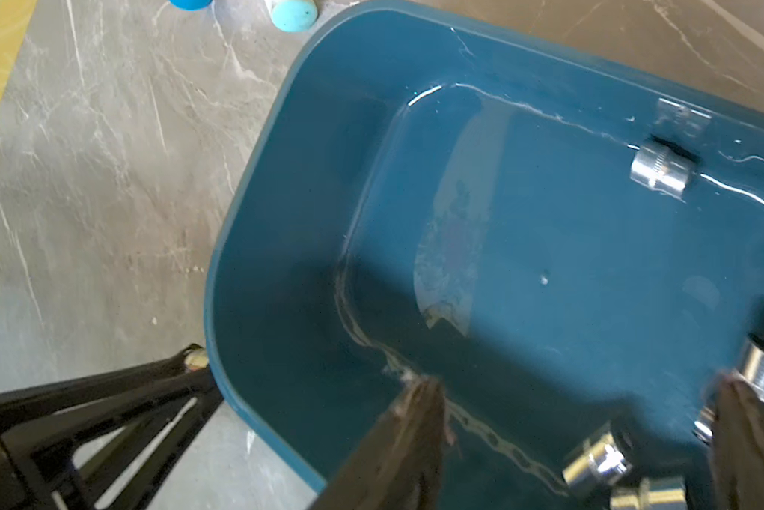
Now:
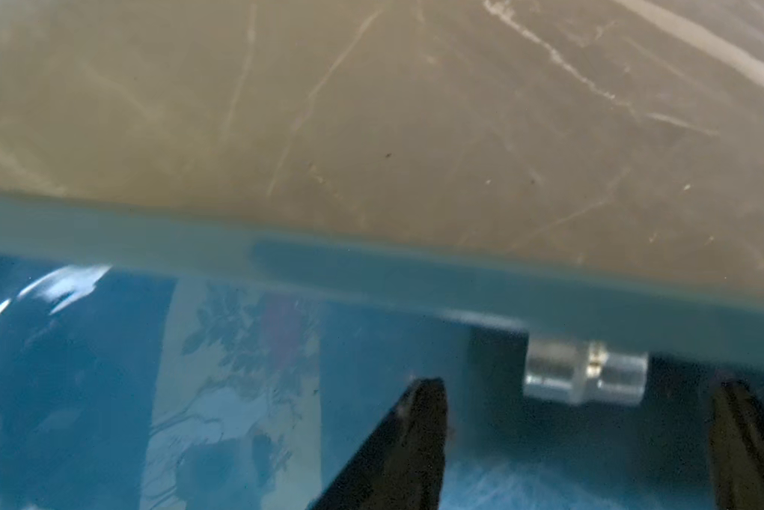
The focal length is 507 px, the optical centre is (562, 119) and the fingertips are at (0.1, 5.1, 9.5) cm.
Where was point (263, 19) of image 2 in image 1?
out of view
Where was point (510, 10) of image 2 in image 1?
[666, 11]
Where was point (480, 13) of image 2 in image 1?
[651, 11]
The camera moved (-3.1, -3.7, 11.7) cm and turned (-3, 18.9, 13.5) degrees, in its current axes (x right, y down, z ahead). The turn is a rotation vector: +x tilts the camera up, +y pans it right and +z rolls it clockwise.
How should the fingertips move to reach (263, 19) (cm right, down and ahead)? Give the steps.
Match in image 1: out of view, so can't triangulate
Depth ≈ 12.5 cm
Right of the camera ≈ -7.4 cm
Down from the camera ≈ -2.3 cm
From the fingertips = (right, down, depth) - fingertips = (-7.4, -2.3, 12.5) - (0.1, 5.1, 9.5) = (-7.5, -7.4, 3.0) cm
If I closed now, would that point be between the fingertips? no
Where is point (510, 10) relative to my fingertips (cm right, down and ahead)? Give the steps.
Match in image 1: (666, 11)
Lens distortion: small, but non-square pixels can throw off triangulation
Depth ≈ 12.0 cm
Right of the camera ≈ -1.2 cm
Down from the camera ≈ -2.4 cm
From the fingertips = (right, down, depth) - fingertips = (-1.2, -2.4, 12.0) - (0.1, 5.1, 9.5) = (-1.3, -7.5, 2.5) cm
If I closed now, would that point be between the fingertips? no
